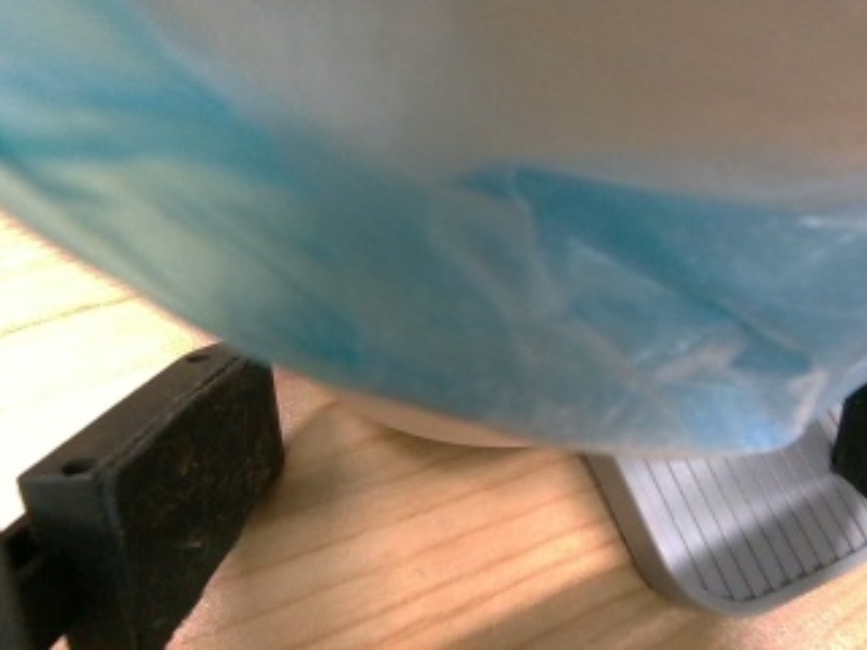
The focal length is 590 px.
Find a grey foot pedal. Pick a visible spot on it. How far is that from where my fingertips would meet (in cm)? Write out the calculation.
Where the fingertips would meet: at (546, 364), depth ≈ 11.4 cm
Grey foot pedal: at (732, 521), depth ≈ 9.5 cm
Forward = object depth - fingertip depth = 9.5 - 11.4 = -1.9 cm
Right of the fingertips ≈ 2.9 cm
Down from the fingertips ≈ 2.4 cm
Distance = sqrt(forward^2 + right^2 + down^2) = sqrt((-1.9)^2 + 2.9^2 + 2.4^2) = 4.2 cm
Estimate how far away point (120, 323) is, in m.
0.105
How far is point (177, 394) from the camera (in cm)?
6.9
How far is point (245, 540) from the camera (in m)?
0.091
